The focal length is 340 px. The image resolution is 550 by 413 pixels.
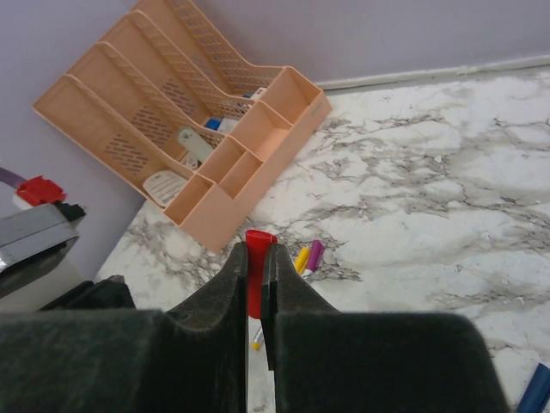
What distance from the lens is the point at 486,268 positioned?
0.330 m

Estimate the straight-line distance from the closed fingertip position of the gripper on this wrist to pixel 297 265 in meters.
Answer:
0.295

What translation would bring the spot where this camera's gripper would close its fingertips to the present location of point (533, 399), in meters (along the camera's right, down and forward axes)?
(0.203, 0.128, 0.107)

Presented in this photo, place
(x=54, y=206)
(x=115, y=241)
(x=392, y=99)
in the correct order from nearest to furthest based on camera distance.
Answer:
(x=54, y=206) → (x=392, y=99) → (x=115, y=241)

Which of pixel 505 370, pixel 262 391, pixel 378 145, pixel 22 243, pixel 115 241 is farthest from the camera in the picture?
pixel 115 241

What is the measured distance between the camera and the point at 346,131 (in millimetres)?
546

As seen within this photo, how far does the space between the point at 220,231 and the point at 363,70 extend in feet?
1.244

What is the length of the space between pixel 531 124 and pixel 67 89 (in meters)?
0.716

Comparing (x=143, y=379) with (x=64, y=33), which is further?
(x=64, y=33)

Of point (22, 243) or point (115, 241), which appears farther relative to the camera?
point (115, 241)

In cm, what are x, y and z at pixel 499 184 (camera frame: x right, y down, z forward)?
(24.6, -2.6, 37.0)

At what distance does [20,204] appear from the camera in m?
0.181

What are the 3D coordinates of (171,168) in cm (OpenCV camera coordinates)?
(-22.9, -8.7, 73.8)

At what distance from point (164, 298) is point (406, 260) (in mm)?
378

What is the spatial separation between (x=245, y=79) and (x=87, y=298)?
0.600m

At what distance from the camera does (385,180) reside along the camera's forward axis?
45.3 cm

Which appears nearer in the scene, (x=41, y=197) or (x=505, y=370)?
(x=41, y=197)

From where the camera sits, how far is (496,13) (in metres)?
0.429

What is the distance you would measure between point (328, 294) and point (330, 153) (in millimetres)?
234

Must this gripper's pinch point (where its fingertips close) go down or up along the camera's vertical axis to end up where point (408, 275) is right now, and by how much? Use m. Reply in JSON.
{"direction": "down", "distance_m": 0.055}

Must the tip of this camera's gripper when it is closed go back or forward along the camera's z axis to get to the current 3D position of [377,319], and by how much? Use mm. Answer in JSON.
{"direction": "back", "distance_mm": 115}

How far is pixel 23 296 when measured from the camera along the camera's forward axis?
0.588ft

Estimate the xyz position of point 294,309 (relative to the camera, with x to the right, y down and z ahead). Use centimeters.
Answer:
(0.4, 2.3, 7.8)

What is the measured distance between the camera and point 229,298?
86 mm

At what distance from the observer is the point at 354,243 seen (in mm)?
424

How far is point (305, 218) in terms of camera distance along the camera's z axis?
0.489 meters

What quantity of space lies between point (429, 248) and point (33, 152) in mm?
685
